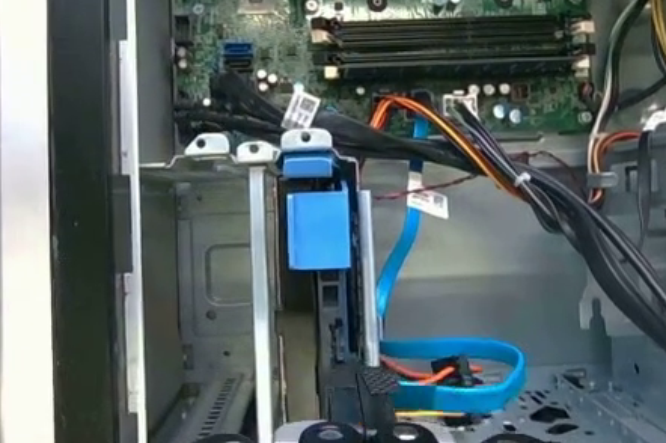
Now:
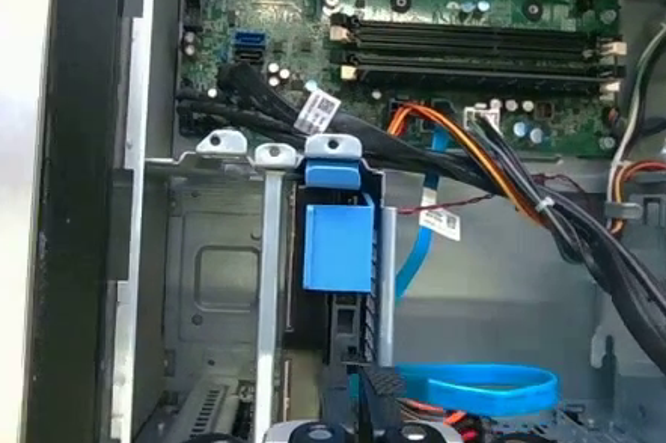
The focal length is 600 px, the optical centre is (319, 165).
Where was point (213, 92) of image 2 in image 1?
[207, 101]
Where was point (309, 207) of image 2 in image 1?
[289, 196]
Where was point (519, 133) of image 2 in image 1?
[499, 115]
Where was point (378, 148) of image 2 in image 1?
[359, 139]
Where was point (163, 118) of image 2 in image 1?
[162, 128]
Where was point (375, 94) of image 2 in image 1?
[359, 90]
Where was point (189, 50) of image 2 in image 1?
[182, 64]
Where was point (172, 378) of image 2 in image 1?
[192, 371]
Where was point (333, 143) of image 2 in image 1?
[306, 137]
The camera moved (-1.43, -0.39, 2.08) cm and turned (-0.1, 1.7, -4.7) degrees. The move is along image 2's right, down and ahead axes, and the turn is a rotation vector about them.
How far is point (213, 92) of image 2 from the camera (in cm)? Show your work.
Match in image 1: (207, 101)
Lens distortion: small
With the camera's turn undone = (207, 101) rotated by (0.1, -1.7, 4.7) degrees = (194, 90)
Disparity in x = 194 - 213 = -19 px
Pixels from centre = 194 - 319 = -125 px
Depth = (focal length × move right - pixels from centre × move ahead) / disparity = (600 × (-1.43) - (-125) × 2.08) / (-19) = (-858 - (-260)) / (-19) = -598 / (-19) = 31.5 cm
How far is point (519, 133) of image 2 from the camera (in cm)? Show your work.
Match in image 1: (499, 115)
Lens distortion: small
With the camera's turn undone = (499, 115) rotated by (0.1, -1.7, 4.7) degrees = (483, 128)
Disparity in x = 483 - 519 = -36 px
Pixels from centre = 483 - 319 = 164 px
Depth = (focal length × move right - pixels from centre × move ahead) / disparity = (600 × (-1.43) - 164 × 2.08) / (-36) = (-858 - 341.12) / (-36) = -1199.12 / (-36) = 33.3 cm
